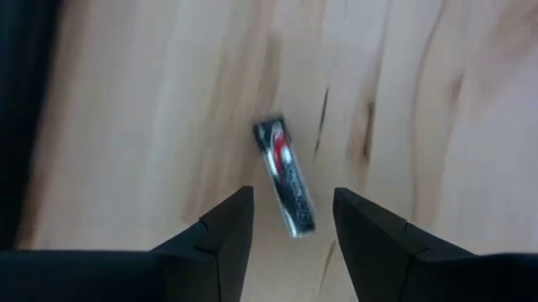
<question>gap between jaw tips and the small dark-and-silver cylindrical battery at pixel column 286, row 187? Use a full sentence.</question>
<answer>Right now, the small dark-and-silver cylindrical battery at pixel column 286, row 187 is 7 mm from the gripper tips.</answer>
